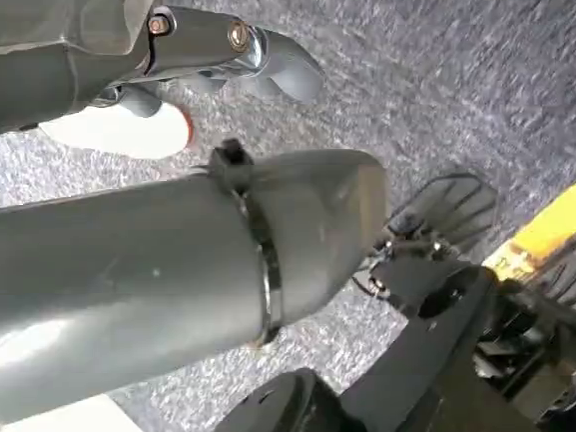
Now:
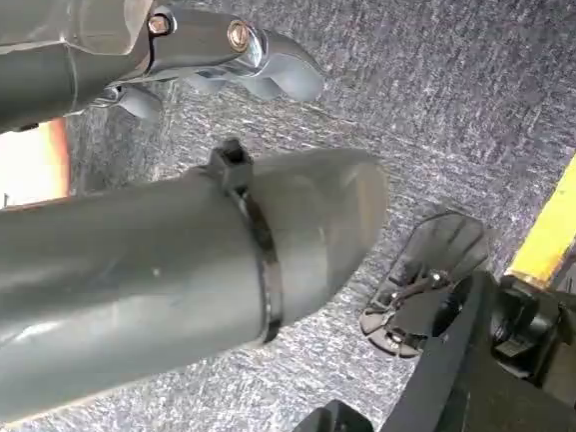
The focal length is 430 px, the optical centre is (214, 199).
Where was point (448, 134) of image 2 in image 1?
[494, 93]
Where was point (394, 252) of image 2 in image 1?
[400, 201]
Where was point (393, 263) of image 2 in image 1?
[396, 212]
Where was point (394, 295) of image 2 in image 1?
[389, 244]
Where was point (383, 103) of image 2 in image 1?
[434, 43]
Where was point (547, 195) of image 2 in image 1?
[575, 178]
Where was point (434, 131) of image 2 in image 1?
[480, 87]
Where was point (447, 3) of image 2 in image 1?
out of view
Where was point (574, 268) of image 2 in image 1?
[573, 255]
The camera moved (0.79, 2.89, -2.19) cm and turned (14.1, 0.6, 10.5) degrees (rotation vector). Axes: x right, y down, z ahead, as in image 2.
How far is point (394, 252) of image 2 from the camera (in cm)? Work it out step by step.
Match in image 1: (400, 201)
Lens distortion: small
Without the rotation = (400, 201) rotated by (-14.1, -0.6, -10.5) degrees = (406, 273)
Shift in y = 273 − 252 = 21 px
Pixels from centre = 273 − 199 = 74 px
Depth = (focal length × move down − pixels from centre × move ahead) / shift = (430 × 2.89 − 74 × (-2.19)) / 21 = (1242.7 − (-162.06)) / 21 = 1404.76 / 21 = 66.9 cm
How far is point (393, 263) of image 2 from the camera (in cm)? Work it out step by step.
Match in image 1: (396, 212)
Lens distortion: small
Without the rotation = (396, 212) rotated by (-14.1, -0.6, -10.5) degrees = (405, 285)
Shift in y = 285 − 263 = 22 px
Pixels from centre = 285 − 199 = 86 px
Depth = (focal length × move down − pixels from centre × move ahead) / shift = (430 × 2.89 − 86 × (-2.19)) / 22 = (1242.7 − (-188.34)) / 22 = 1431.04 / 22 = 65.0 cm
